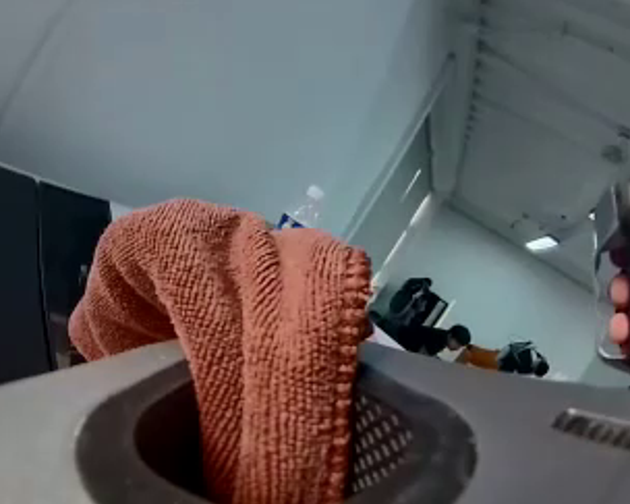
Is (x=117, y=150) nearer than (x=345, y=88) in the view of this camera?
Yes

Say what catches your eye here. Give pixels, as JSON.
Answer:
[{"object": "rust-red cloth", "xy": [235, 343]}]

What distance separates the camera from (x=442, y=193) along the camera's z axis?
14.586 feet

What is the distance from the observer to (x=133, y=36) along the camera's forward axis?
0.423 meters

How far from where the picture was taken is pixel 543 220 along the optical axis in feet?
12.542

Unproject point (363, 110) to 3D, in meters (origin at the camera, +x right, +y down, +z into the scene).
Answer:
(0.235, -0.625, 1.319)

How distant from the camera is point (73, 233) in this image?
20.1 centimetres

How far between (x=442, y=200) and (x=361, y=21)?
407.3cm

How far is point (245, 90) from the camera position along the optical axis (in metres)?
0.724

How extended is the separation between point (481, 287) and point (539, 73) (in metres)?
3.273

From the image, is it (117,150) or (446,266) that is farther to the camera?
(446,266)

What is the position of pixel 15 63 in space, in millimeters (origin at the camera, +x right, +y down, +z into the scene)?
(-469, -274, 295)

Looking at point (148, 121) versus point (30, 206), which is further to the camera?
point (148, 121)

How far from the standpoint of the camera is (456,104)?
8.074 ft

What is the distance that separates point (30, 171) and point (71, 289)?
46.3 cm

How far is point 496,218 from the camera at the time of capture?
4406 mm

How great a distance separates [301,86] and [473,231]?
174.42 inches

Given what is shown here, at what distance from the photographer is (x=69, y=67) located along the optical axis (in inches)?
14.57
